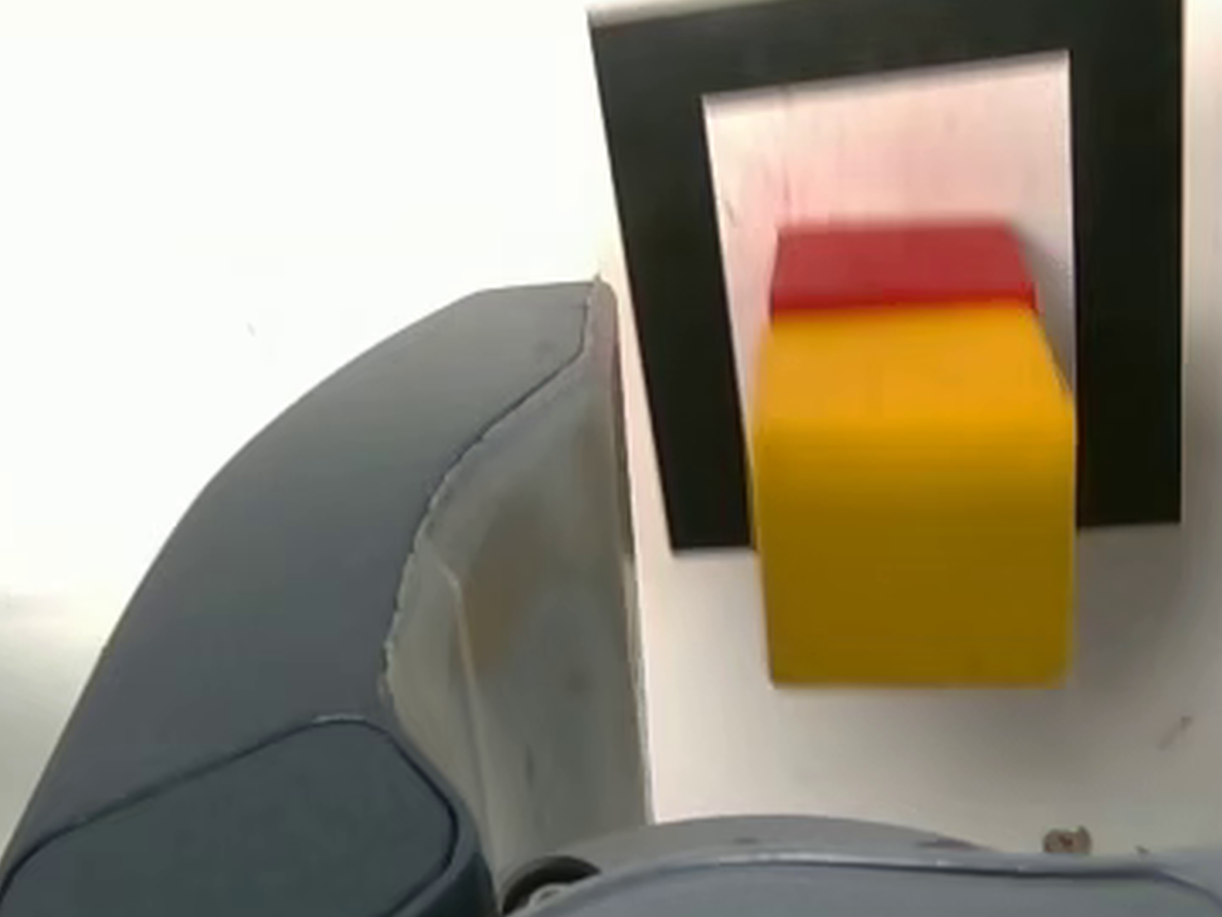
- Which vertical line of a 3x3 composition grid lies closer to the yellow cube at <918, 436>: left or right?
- Right.
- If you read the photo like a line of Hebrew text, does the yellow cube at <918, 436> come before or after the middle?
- Before.
